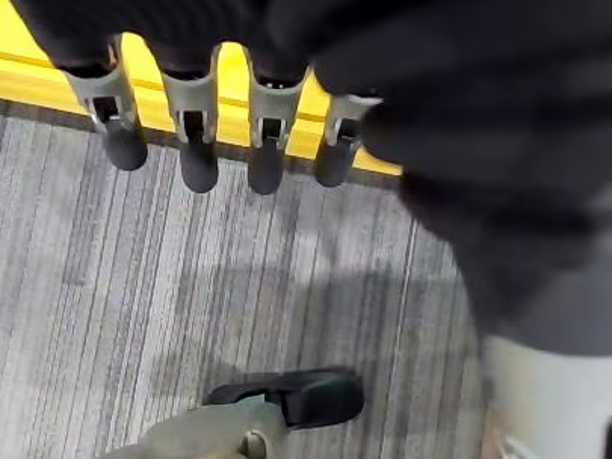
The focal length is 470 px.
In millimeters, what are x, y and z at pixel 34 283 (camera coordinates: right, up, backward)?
(-340, -66, -550)

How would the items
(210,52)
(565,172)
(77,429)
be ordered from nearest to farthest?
1. (565,172)
2. (210,52)
3. (77,429)

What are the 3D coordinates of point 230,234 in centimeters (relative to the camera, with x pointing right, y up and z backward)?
(-9.5, -0.7, -59.3)

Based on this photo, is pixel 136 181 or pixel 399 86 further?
pixel 136 181

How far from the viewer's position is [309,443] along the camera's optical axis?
564mm

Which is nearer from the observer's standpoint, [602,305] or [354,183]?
[602,305]

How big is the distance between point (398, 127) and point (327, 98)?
35.4 cm

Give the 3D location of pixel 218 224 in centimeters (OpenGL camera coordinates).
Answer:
(-11.1, 0.6, -59.3)

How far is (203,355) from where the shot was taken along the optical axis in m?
0.565

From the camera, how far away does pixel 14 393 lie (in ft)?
1.719

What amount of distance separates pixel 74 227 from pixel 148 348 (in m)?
0.181

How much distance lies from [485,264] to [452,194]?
0.47 inches

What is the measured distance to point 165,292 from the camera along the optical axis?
571 millimetres

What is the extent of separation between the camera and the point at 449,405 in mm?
591

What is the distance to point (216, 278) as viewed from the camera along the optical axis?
583mm

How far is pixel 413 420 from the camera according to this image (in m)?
0.583

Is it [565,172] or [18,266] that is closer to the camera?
[565,172]

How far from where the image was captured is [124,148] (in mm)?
153

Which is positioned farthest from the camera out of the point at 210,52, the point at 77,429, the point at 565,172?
the point at 77,429

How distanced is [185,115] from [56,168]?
0.506 meters

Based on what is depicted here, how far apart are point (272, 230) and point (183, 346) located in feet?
0.612

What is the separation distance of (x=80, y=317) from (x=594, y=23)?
0.600m

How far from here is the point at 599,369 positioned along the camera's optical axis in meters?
0.074
